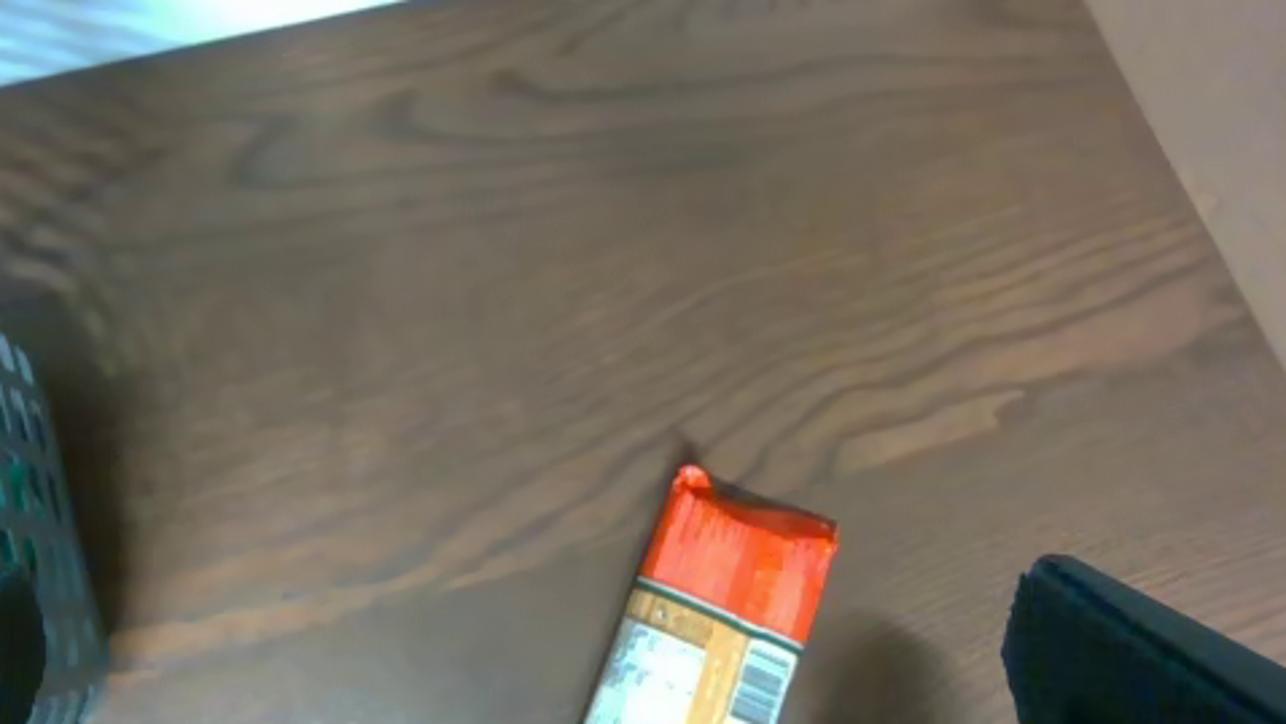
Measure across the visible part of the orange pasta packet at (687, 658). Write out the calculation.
True size ≈ 8.4 cm
Opposite edges: (616, 632), (783, 695)
Apparent size = √((783 − 616)² + (695 − 632)²) = 178 px
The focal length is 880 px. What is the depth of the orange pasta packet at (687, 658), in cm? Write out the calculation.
Distance = focal length × true size ÷ apparent size = 880 × 8.4 ÷ 178 = 41.5 cm
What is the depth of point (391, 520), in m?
0.457
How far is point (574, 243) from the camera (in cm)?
50.5
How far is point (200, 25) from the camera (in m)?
0.522
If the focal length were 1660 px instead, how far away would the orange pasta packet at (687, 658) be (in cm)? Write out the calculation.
Distance = focal length × true size ÷ apparent size = 1660 × 8.4 ÷ 178 = 78.3 cm
